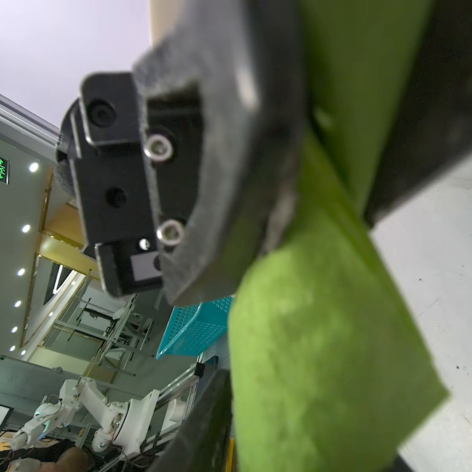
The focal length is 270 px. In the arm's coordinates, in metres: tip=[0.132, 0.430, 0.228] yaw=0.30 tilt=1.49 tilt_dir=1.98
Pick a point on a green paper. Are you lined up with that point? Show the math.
Green paper: at (336, 384)
Going straight down, the gripper lands: right of the image
Offset right in the image ≈ 0.050 m, after correcting for the viewing angle (in raw pixels, the point is left of the landing spot)
Offset up in the image ≈ -0.030 m
Image right, in the arm's axes = (cos(yaw), sin(yaw)) = (cos(0.30), sin(0.30)) = (0.955, 0.296)
Image up, in the arm's axes = (-sin(yaw), cos(yaw)) = (-0.296, 0.955)
Move = offset right * image right + offset up * image up = 0.050 * (0.955, 0.296) + (-0.030) * (-0.296, 0.955) = (0.057, -0.014) m
Goal = tip + move = (0.132, 0.430) + (0.057, -0.014) = (0.189, 0.416) m
Length of the move = sqrt(0.057^2 + (-0.014)^2) = 0.059 m
Lined up (within 0.02 m)? 0.059 >= 0.02, so no
